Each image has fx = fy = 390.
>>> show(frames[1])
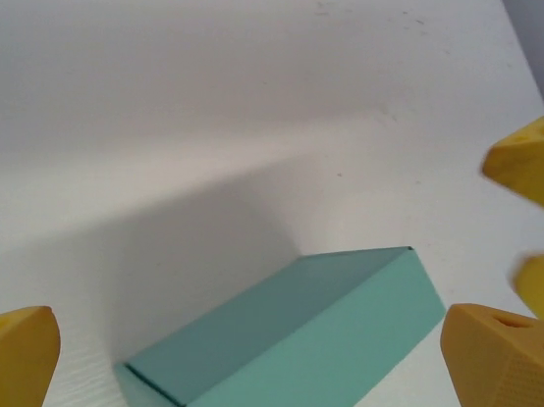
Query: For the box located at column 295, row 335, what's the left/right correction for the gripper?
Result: Around 0.020 m to the right.
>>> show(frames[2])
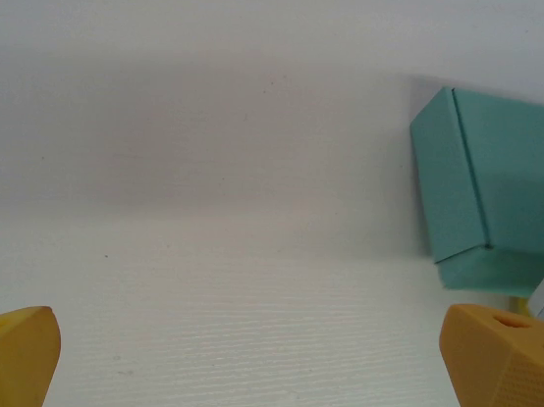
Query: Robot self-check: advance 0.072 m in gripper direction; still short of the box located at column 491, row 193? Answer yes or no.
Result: yes
